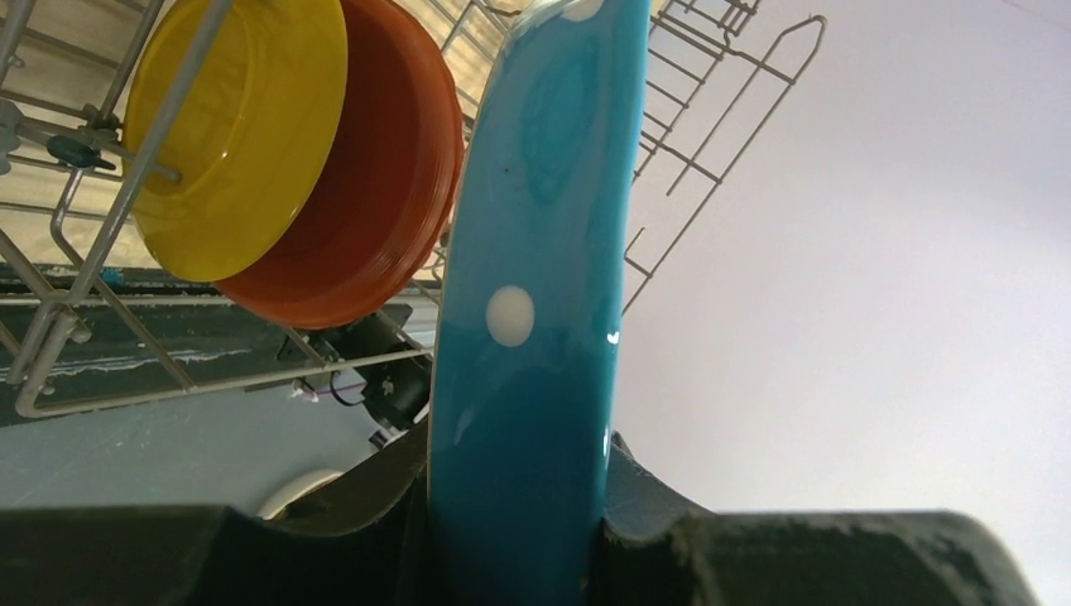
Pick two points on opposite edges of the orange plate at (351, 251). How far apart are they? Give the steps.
True span: about 15.1 cm
Edge pixels: (299, 326), (427, 33)
Span in the image = sqrt((427 - 299)^2 + (326 - 33)^2) = 320 px
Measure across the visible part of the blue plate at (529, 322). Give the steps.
True span: about 2.5 cm
Edge pixels: (446, 291), (621, 308)
Span in the image = sqrt((621 - 446)^2 + (308 - 291)^2) = 176 px
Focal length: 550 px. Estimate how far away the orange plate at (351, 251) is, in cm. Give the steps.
Depth = focal length * true span / span in the image = 550 * 15.1 / 320 = 26.0 cm
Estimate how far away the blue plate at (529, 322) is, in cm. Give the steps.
Depth = focal length * true span / span in the image = 550 * 2.5 / 176 = 7.8 cm
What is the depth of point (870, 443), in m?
0.729
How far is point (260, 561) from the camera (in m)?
0.041
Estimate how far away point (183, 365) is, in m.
0.468
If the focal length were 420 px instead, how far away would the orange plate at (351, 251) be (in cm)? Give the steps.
Depth = focal length * true span / span in the image = 420 * 15.1 / 320 = 19.8 cm
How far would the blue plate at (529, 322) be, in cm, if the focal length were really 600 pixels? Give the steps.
Depth = focal length * true span / span in the image = 600 * 2.5 / 176 = 8.5 cm
